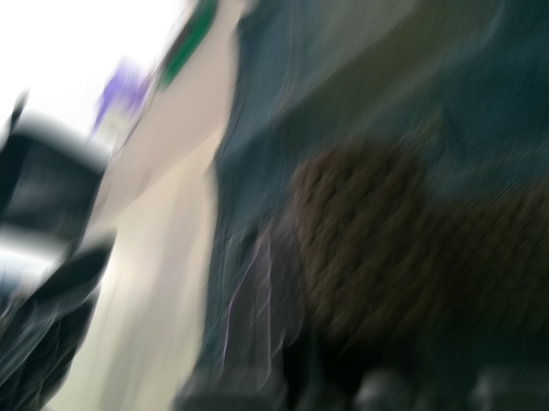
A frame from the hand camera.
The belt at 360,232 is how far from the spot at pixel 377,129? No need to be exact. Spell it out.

Eighty-nine millimetres.

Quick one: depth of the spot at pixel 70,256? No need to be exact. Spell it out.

Two hundred thirty-four millimetres.

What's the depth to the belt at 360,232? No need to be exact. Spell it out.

Sixty-one millimetres.

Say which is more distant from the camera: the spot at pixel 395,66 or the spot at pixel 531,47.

The spot at pixel 395,66.

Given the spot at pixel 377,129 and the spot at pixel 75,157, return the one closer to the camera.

The spot at pixel 377,129.

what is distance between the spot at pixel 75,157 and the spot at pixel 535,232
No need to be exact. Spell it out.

One thousand thirty-two millimetres.

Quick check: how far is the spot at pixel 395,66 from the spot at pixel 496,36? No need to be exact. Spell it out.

Forty-two millimetres.

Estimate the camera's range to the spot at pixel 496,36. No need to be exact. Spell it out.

One hundred eleven millimetres.

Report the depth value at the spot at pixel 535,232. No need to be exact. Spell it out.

Seventy-two millimetres.

